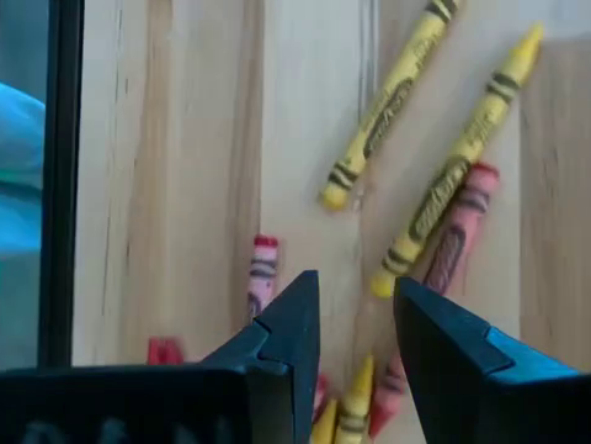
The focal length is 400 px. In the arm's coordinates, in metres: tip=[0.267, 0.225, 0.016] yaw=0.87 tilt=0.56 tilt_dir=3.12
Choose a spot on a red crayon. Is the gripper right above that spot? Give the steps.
Red crayon: at (473, 196)
Spot straight below the gripper: (386, 284)
Gap right in the picture ≈ 0.027 m
Gap up in the picture ≈ 0.028 m
Picture right, in the arm's axes = (cos(yaw), sin(yaw)) = (cos(0.87), sin(0.87)) = (0.645, 0.764)
Picture up, in the arm's axes = (-sin(yaw), cos(yaw)) = (-0.764, 0.645)
Move = gap right * picture right + gap up * picture up = 0.027 * (0.645, 0.764) + 0.028 * (-0.764, 0.645) = (-0.004, 0.039) m
Goal = tip + move = (0.267, 0.225) + (-0.004, 0.039) = (0.263, 0.264) m
Length of the move = sqrt((-0.004)^2 + 0.039^2) = 0.039 m
Lined up (within 0.02 m)? 0.039 >= 0.02, so no
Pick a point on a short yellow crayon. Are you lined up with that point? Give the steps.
Short yellow crayon: at (355, 406)
Spot straight below the gripper: (386, 284)
Gap right in the picture ≈ -0.011 m
Gap up in the picture ≈ -0.040 m
Picture right, in the arm's axes = (cos(yaw), sin(yaw)) = (cos(0.87), sin(0.87)) = (0.645, 0.764)
Picture up, in the arm's axes = (-sin(yaw), cos(yaw)) = (-0.764, 0.645)
Move = gap right * picture right + gap up * picture up = -0.011 * (0.645, 0.764) + (-0.040) * (-0.764, 0.645) = (0.023, -0.034) m
Goal = tip + move = (0.267, 0.225) + (0.023, -0.034) = (0.290, 0.191) m
Length of the move = sqrt(0.023^2 + (-0.034)^2) = 0.041 m
Lined up (within 0.02 m)? 0.041 >= 0.02, so no
